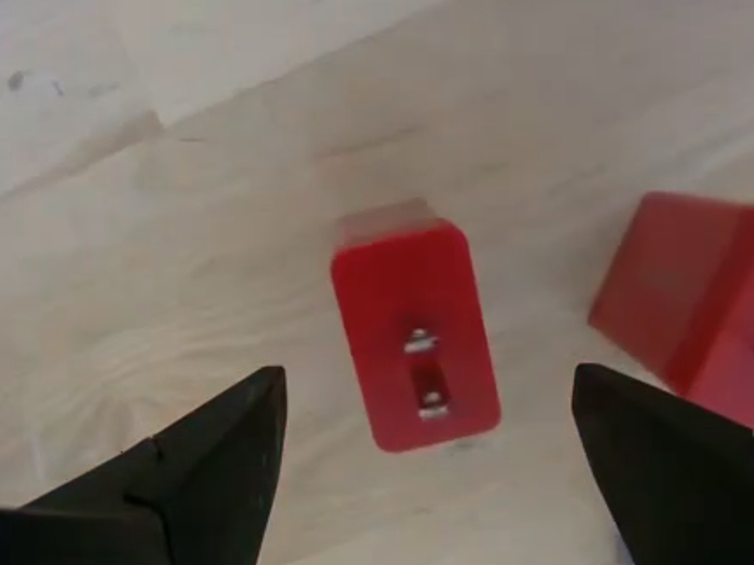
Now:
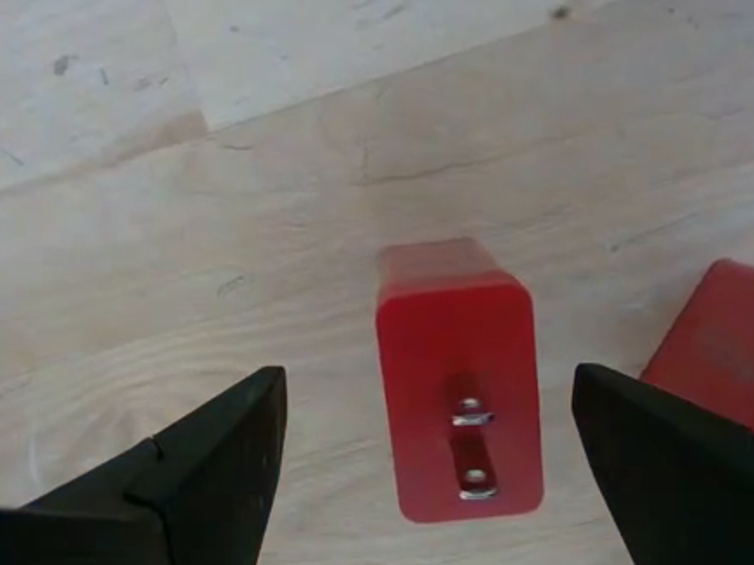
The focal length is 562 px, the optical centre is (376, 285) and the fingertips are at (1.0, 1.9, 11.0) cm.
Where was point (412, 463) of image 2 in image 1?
[378, 395]
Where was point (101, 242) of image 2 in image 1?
[75, 245]
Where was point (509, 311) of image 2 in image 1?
[448, 252]
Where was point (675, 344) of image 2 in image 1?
[616, 276]
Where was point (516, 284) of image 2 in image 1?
[452, 227]
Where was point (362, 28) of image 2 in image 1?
[295, 15]
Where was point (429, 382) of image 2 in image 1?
[384, 321]
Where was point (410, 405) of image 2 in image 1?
[369, 343]
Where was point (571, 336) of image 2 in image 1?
[525, 280]
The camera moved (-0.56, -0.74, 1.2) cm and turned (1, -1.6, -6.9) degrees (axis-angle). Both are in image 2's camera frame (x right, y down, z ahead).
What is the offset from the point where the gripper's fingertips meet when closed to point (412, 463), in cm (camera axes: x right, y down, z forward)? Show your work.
Match in image 1: (378, 395)
Lens distortion: small
Without the rotation = (378, 395) rotated by (-1, 1.6, 6.9) degrees = (380, 406)
Shift in y = 406 - 463 = -57 px
Pixels from centre = 406 - 285 = 121 px
Depth = (focal length × move down - pixels from centre × move ahead) / shift = (562 × (-0.74) - 121 × 1.2) / (-57) = (-415.88 - 145.2) / (-57) = -561.08 / (-57) = 9.8 cm
Right of the camera = (x - centre x) × depth / focal length = (412 - 376) × 9.8 / 562 = 0.6 cm
Down from the camera = (y - centre y) × depth / focal length = (463 - 285) × 9.8 / 562 = 3.1 cm
Offset = (right, down, depth) - fingertips = (0.6, 3.1, 9.8) - (1.0, 1.9, 11.0) = (-0.4, 1.2, -1.2) cm
Between the fingers? yes
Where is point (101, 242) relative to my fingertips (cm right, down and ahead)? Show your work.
Match in image 1: (75, 245)
Lens distortion: small
Without the rotation = (75, 245) rotated by (-1, 1.6, 6.9) degrees = (102, 221)
Shift in y = 221 - 242 = -21 px
Pixels from centre = 221 - 285 = -64 px
Depth = (focal length × move down - pixels from centre × move ahead) / shift = (562 × (-0.74) - (-64) × 1.2) / (-21) = (-415.88 - (-76.8)) / (-21) = -339.08 / (-21) = 16.1 cm
Right of the camera = (x - centre x) × depth / focal length = (101 - 376) × 16.1 / 562 = -7.9 cm
Down from the camera = (y - centre y) × depth / focal length = (242 - 285) × 16.1 / 562 = -1.2 cm
Offset = (right, down, depth) - fingertips = (-7.9, -1.2, 16.1) - (1.0, 1.9, 11.0) = (-8.9, -3.1, 5.1) cm
Between the fingers? no
